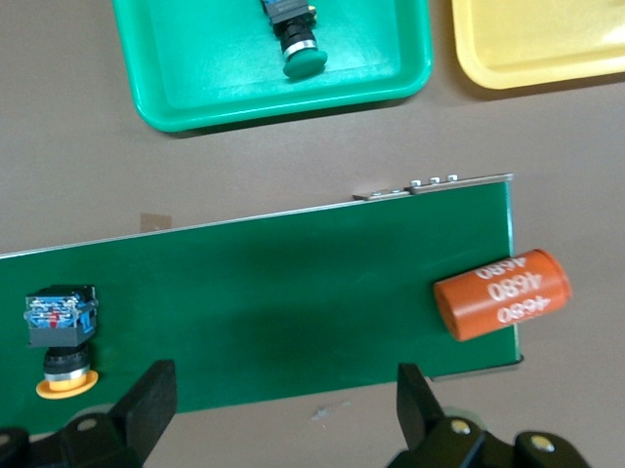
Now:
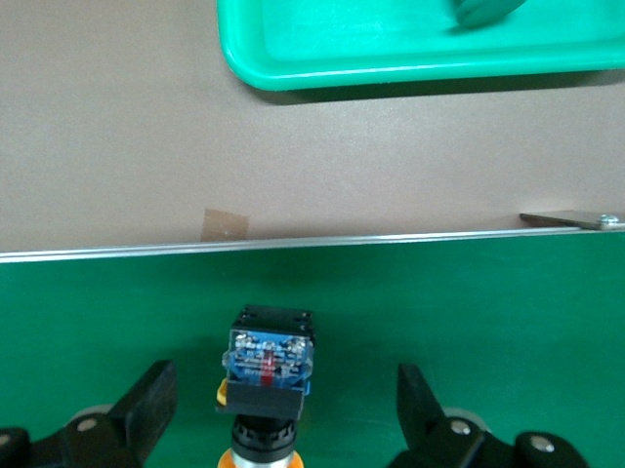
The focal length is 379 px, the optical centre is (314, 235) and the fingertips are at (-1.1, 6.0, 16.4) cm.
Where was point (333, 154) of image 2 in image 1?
[223, 168]
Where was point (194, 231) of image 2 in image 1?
[135, 229]
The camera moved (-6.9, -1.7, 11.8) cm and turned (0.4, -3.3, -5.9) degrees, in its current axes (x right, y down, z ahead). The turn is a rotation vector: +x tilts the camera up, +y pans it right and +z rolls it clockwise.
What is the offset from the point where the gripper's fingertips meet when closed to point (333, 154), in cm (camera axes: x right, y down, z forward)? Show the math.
In image 1: (223, 168)
Lens distortion: small
Corrected for the turn = (223, 168) rotated by (-0.4, 3.3, 5.9) degrees = (253, 164)
Parallax in x = 253 - 333 = -80 px
Pixels from centre = 253 - 314 = -61 px
Depth = (focal length * move right - pixels from centre * move ahead) / parallax = (379 * (-6.9) - (-61) * 11.8) / (-80) = (-2615.1 - (-719.8)) / (-80) = -1895.3 / (-80) = 23.7 cm
Right of the camera = (x - centre x) * depth / focal length = (333 - 314) * 23.7 / 379 = 1.2 cm
Down from the camera = (y - centre y) * depth / focal length = (154 - 235) * 23.7 / 379 = -5.1 cm
From the fingertips = (right, down, depth) - fingertips = (1.2, -5.1, 23.7) - (-1.1, 6.0, 16.4) = (2.3, -11.1, 7.3) cm
Is that point where the fingertips would close? no
